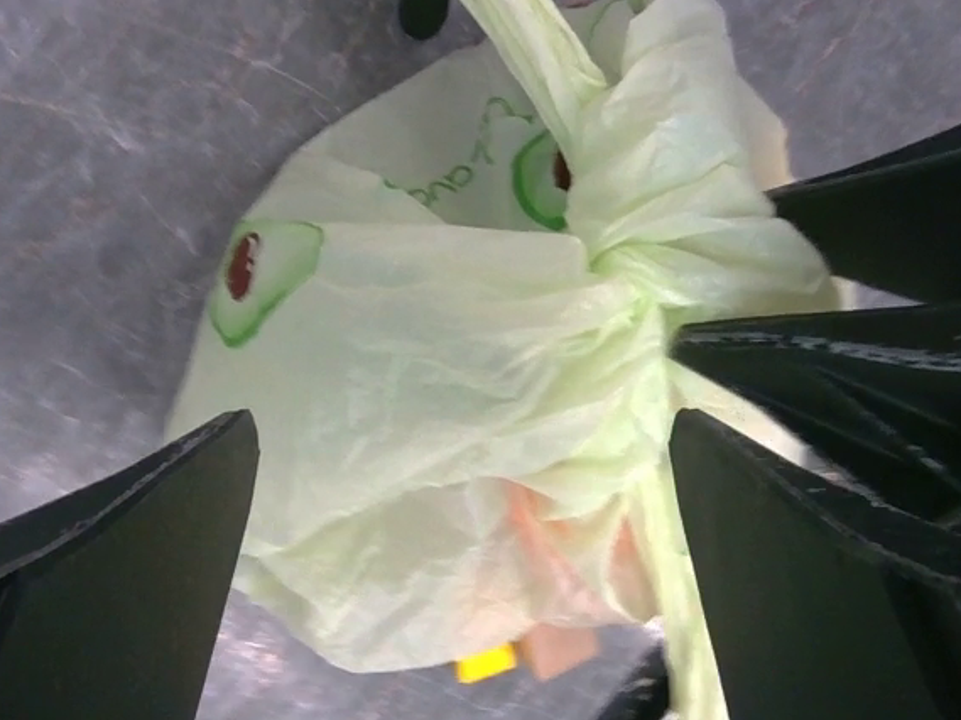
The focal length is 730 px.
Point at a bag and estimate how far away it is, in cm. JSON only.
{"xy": [483, 247], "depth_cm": 19.9}
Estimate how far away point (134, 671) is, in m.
0.093
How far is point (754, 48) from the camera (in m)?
0.356
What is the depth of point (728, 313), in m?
0.197
